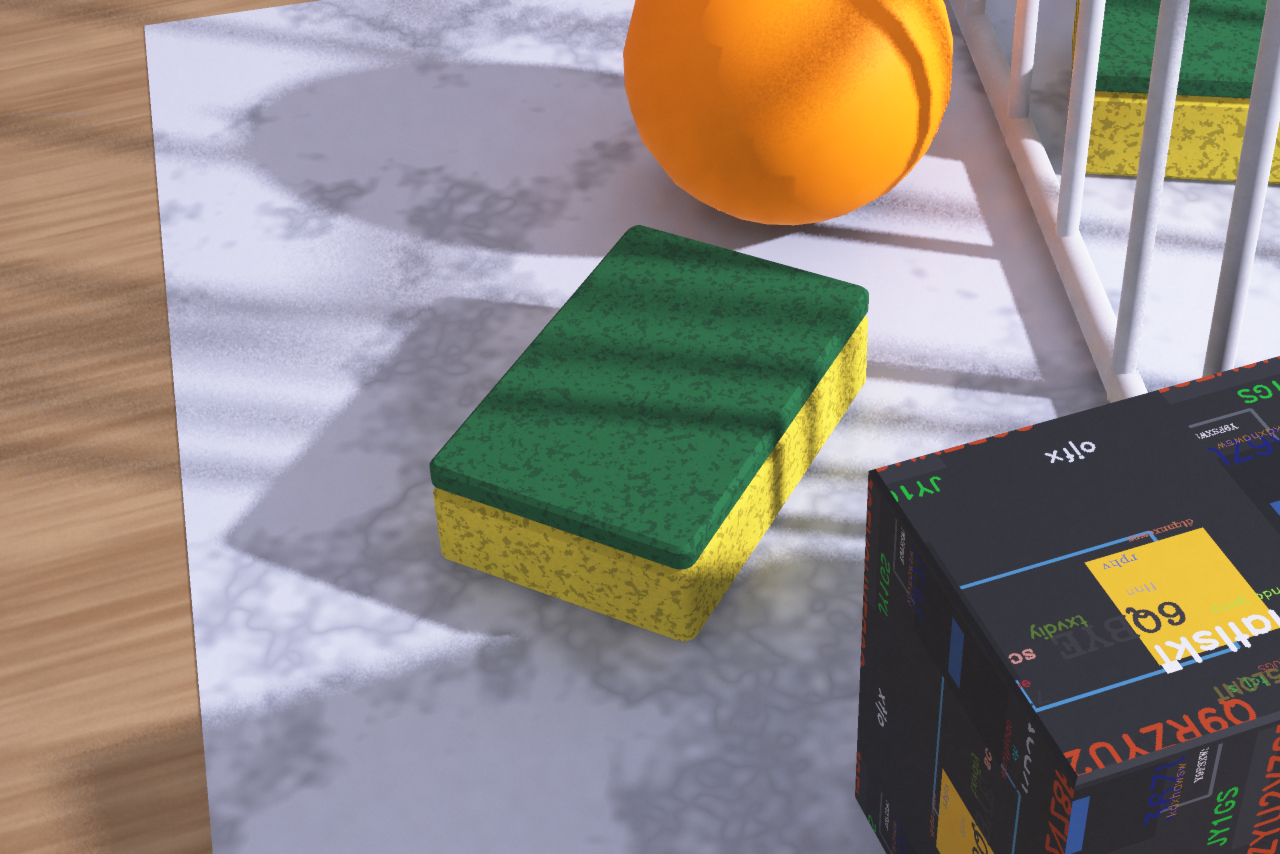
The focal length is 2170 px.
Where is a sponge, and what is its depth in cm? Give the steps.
Position in the image: (653, 430)
Edge pixels: (532, 341), (781, 506)
Size in pixels = sqrt((781 - 532)**2 + (506 - 341)**2) = 299 px
Actual size ~ 6.1 cm
Distance = focal length * actual size / size in pixels = 2170 * 6.1 / 299 = 44.3 cm
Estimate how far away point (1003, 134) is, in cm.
52.9
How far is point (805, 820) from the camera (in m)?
0.382
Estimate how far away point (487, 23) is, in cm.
58.6
